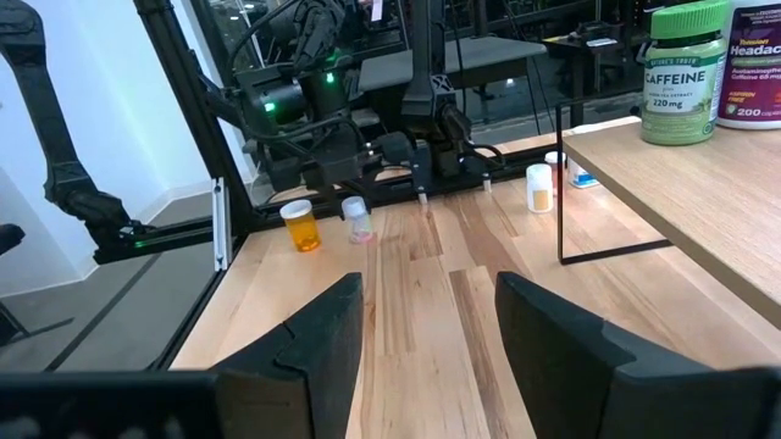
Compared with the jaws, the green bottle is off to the right.
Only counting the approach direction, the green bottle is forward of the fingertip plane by twenty-one centimetres.
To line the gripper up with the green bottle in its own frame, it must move seven centimetres up.
